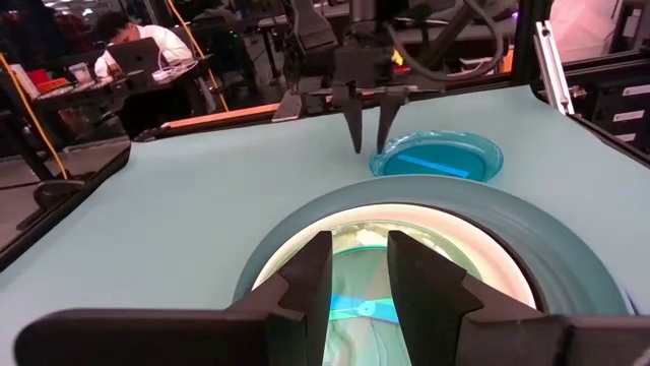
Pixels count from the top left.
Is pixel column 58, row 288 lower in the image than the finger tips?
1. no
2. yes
2.
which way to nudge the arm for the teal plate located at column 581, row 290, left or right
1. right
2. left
1.
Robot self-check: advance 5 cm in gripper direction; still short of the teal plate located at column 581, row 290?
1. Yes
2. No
1.
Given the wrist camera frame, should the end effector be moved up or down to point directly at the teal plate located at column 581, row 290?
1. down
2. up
1.
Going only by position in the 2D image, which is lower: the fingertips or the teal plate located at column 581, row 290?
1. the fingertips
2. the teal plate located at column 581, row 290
2.
